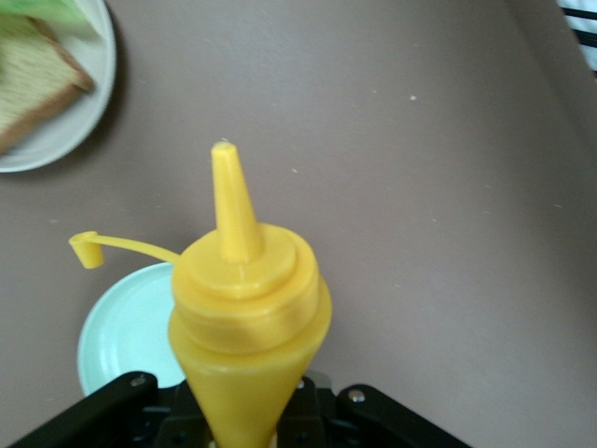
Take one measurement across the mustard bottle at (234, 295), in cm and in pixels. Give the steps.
True size ≈ 5.0 cm
Edge pixels: (170, 343), (306, 243)
Size in pixels = √((306 − 170)² + (343 − 243)²) = 169 px
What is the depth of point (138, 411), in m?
0.102
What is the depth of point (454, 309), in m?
0.354
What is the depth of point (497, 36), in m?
0.319
